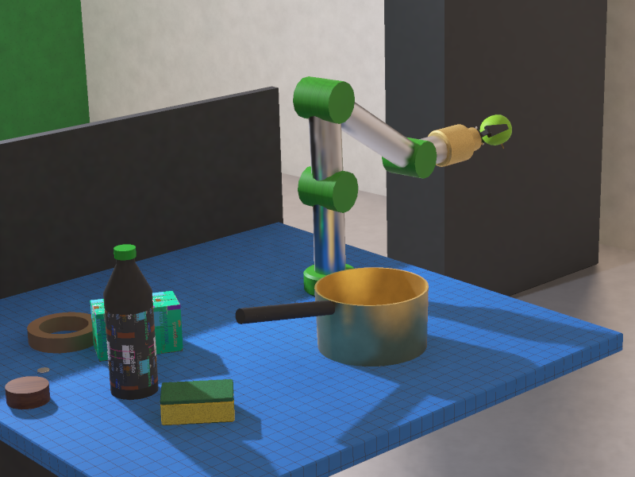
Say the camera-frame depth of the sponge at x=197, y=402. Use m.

The range from the camera to the sponge at x=197, y=402 is 1.94 m.

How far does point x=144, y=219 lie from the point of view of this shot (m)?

Along the camera's viewing axis, point x=144, y=219 is 2.60 m out.

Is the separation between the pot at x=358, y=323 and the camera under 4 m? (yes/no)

Yes.

